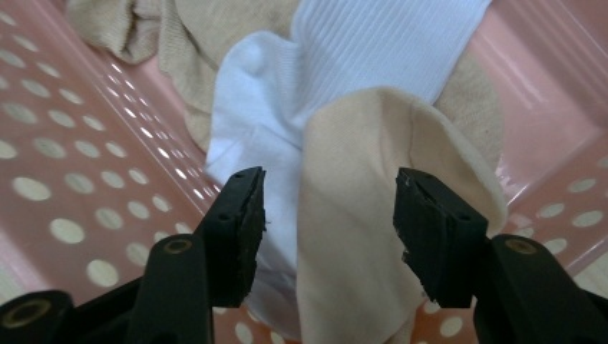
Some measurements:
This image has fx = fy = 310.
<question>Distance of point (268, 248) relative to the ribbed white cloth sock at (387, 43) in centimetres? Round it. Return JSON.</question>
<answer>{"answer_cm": 10}</answer>
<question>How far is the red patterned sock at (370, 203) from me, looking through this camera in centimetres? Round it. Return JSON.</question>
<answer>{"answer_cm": null}</answer>
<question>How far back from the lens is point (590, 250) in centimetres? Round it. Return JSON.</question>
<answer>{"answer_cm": 10}</answer>
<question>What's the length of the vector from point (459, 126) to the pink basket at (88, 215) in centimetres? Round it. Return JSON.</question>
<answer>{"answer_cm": 14}</answer>
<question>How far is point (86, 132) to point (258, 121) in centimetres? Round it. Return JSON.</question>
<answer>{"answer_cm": 7}</answer>
